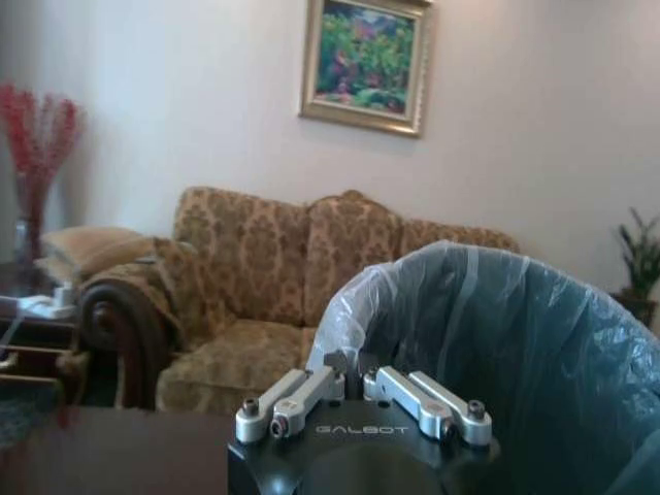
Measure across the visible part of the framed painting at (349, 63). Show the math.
Real size ~ 77.8 cm
Opposite edges: (305, 60), (426, 69)
Apparent size = sqrt((426 - 305)**2 + (69 - 60)**2) = 121 px
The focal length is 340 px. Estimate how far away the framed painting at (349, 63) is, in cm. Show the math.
Distance from the camera = focal length * real size / apparent size = 340 * 77.8 / 121 = 218.6 cm
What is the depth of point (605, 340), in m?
0.236
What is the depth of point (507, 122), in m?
2.256
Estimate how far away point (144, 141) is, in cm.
202.3
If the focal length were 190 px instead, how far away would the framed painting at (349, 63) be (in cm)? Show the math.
Distance from the camera = focal length * real size / apparent size = 190 * 77.8 / 121 = 122.2 cm
